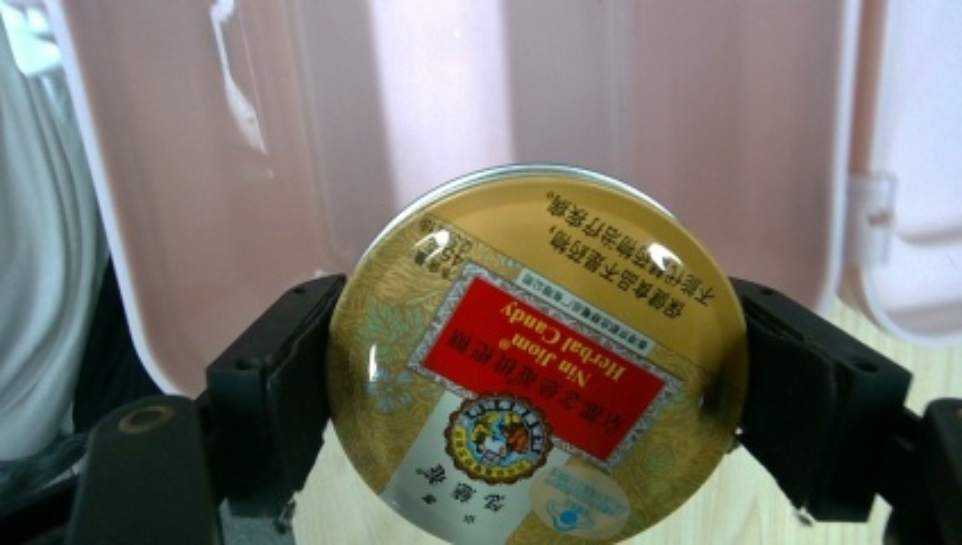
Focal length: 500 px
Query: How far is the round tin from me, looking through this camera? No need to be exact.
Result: 7cm
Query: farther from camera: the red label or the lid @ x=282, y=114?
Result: The lid
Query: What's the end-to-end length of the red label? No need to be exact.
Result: 3cm
